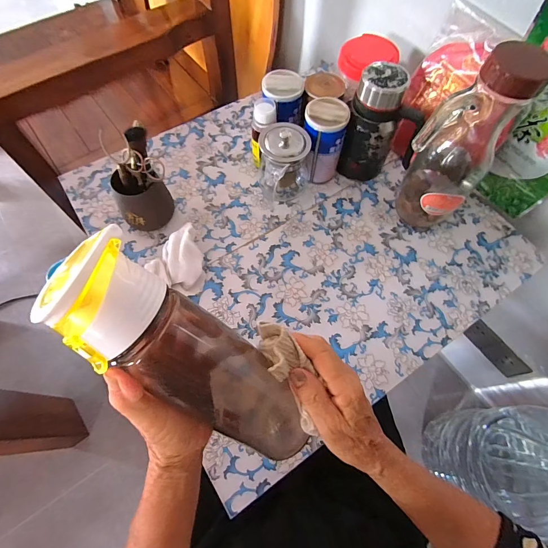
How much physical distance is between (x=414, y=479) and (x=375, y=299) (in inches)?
9.77

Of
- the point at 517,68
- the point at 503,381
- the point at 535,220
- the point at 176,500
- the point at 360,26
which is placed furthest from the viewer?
the point at 503,381

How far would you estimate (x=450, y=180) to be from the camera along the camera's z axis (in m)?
0.522

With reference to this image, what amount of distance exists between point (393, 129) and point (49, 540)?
117.1cm

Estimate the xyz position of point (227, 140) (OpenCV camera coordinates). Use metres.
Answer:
(-0.088, -0.251, 0.612)

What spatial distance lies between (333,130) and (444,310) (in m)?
0.309

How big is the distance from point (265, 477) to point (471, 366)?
2.413 feet

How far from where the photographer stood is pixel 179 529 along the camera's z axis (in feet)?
0.871

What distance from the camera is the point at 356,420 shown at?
0.274m

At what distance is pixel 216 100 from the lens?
2.762ft

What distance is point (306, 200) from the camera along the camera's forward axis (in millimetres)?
558

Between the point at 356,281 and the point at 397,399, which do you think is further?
the point at 397,399

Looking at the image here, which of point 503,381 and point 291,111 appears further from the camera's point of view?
point 503,381

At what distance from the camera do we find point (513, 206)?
540 millimetres

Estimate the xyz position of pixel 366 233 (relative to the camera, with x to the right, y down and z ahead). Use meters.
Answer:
(0.151, -0.066, 0.532)

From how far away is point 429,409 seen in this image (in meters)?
0.932

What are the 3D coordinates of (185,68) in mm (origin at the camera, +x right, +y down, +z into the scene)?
(-247, -576, 909)

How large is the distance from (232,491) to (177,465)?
6.23 inches

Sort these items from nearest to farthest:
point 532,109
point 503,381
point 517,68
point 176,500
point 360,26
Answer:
point 176,500
point 517,68
point 532,109
point 360,26
point 503,381

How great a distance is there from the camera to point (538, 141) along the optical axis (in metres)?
0.472

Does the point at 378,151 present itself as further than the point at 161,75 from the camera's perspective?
No

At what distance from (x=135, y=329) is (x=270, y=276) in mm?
308

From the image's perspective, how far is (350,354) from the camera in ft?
1.475
